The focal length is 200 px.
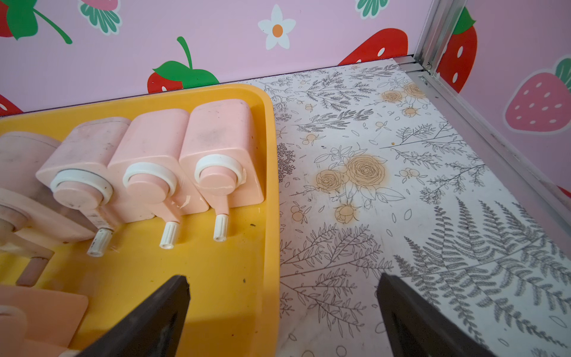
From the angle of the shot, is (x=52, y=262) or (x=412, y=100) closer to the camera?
(x=52, y=262)

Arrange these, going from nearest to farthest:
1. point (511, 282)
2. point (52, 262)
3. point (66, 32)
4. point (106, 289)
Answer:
point (511, 282) → point (106, 289) → point (52, 262) → point (66, 32)

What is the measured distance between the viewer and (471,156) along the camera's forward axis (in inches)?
8.33

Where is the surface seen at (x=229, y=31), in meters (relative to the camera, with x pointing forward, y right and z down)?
(0.350, -0.091, -0.233)

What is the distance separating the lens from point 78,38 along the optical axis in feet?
1.139

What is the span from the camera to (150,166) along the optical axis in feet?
0.490

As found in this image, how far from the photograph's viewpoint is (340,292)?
15.3 centimetres

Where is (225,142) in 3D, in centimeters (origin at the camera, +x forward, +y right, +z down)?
(14.9, -4.2, -2.3)

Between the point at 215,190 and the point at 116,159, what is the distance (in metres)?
0.075

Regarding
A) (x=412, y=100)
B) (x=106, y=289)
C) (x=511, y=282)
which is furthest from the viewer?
(x=412, y=100)

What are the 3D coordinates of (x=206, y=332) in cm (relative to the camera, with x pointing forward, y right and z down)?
(14.6, -5.5, 10.8)

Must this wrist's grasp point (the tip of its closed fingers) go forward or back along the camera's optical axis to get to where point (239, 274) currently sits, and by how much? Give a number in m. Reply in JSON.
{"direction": "forward", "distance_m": 0.072}

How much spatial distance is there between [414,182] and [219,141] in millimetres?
190

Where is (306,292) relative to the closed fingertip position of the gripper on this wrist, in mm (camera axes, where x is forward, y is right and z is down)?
(60, 18, 34)

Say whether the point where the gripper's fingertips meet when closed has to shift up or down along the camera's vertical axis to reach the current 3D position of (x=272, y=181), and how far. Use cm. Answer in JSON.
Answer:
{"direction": "up", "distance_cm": 4.7}

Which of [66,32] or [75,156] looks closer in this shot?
[75,156]

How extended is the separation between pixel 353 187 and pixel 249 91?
0.139 meters

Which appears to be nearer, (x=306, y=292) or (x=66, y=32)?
(x=306, y=292)

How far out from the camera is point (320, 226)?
185 mm

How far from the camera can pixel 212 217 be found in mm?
201

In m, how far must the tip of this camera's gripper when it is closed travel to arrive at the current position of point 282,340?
0.072

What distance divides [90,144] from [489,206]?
13.57 inches

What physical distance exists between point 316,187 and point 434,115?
0.183 meters

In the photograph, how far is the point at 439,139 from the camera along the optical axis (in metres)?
0.231

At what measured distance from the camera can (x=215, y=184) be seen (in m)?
0.151

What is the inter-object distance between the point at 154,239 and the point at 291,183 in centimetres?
14.5

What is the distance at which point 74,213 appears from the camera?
0.592 feet
